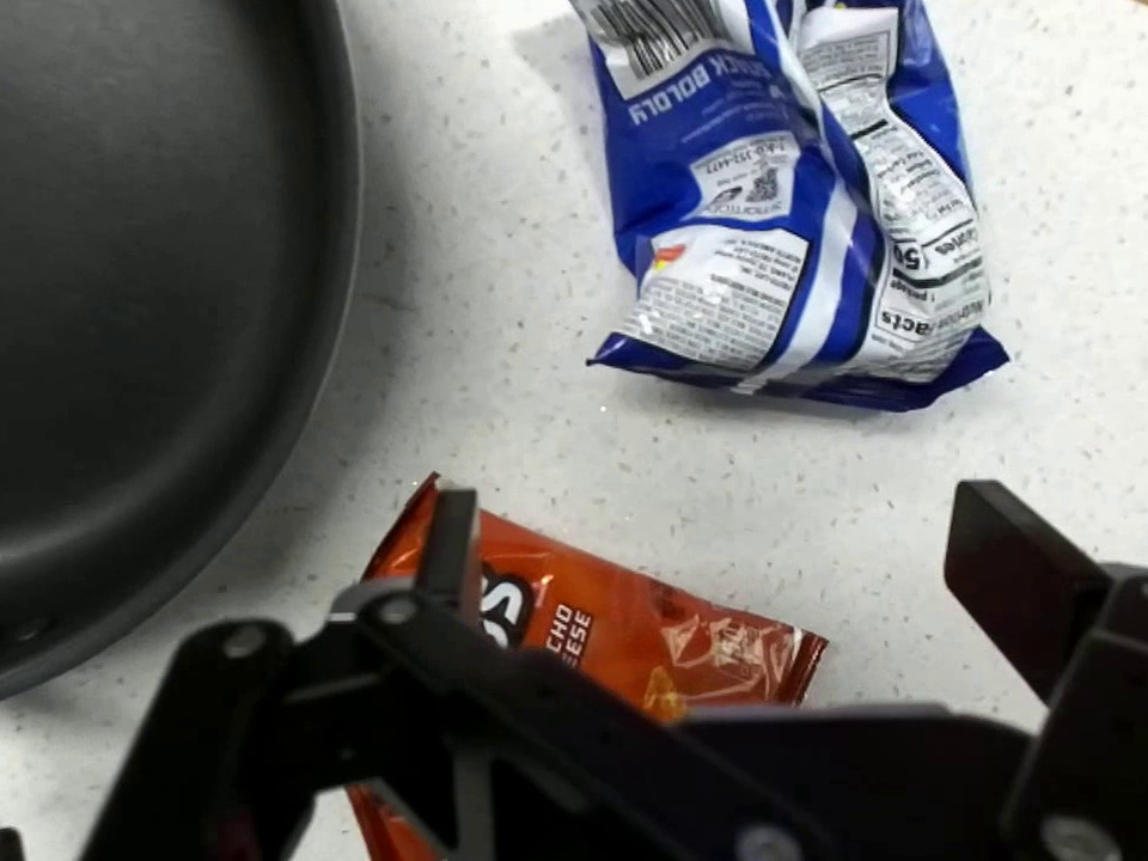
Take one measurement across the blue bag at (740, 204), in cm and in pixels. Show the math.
Physical span ≈ 10.0 cm
Opposite edges: (611, 212), (973, 192)
Span in pixels = sqrt((973 - 611)^2 + (212 - 192)^2) = 363 px
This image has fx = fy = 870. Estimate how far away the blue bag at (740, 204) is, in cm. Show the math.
Depth = focal length * physical span / span in pixels = 870 * 10.0 / 363 = 24.0 cm
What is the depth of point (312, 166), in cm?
24.4
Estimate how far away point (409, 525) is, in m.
0.256
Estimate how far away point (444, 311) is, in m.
0.269
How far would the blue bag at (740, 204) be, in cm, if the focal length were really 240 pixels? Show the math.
Depth = focal length * physical span / span in pixels = 240 * 10.0 / 363 = 6.6 cm
